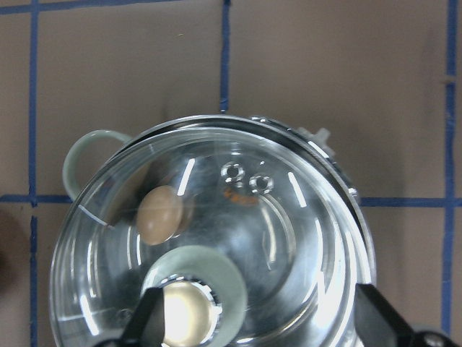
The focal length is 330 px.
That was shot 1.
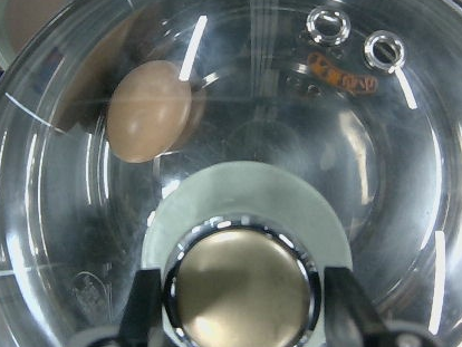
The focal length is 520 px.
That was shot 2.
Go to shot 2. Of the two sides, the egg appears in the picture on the left.
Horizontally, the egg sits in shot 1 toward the left.
